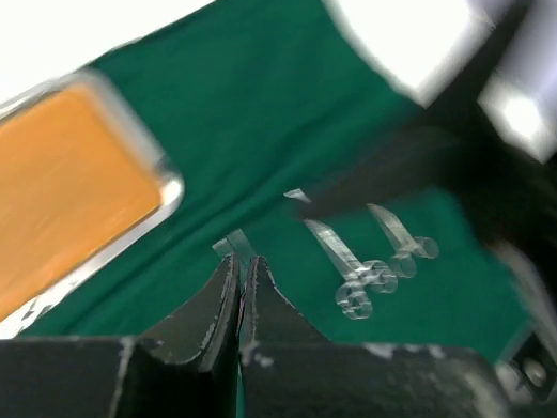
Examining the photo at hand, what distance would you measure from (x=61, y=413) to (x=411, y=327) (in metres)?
0.541

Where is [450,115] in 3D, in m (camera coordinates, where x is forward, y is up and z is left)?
(0.154, 0.034, -0.062)

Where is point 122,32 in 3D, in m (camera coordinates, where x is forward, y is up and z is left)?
(0.469, 0.199, 0.176)

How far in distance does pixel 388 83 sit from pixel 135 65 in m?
0.334

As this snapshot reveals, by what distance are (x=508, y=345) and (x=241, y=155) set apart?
0.439m

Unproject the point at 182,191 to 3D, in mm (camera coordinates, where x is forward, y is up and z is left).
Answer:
(452, 18, 104)

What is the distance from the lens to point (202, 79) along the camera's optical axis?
489 mm

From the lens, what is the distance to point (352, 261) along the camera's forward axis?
1.680 ft

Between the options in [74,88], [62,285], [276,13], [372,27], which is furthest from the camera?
[372,27]

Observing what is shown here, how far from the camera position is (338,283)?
0.499 m

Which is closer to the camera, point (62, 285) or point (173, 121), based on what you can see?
point (62, 285)

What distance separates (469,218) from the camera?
0.192 m

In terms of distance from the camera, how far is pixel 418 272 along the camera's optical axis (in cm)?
54.3

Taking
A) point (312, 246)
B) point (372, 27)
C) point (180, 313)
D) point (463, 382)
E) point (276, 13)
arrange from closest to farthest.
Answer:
point (463, 382) < point (180, 313) < point (312, 246) < point (276, 13) < point (372, 27)

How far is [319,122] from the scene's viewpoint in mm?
533

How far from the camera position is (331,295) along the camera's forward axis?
1.619ft

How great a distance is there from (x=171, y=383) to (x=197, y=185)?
0.427 metres

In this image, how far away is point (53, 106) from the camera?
0.422 m

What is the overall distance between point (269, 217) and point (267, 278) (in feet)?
1.211

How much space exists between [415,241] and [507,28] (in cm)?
44.0

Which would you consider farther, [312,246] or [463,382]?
[312,246]

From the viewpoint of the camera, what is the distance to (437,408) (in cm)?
3.0

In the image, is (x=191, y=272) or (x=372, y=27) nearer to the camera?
(x=191, y=272)
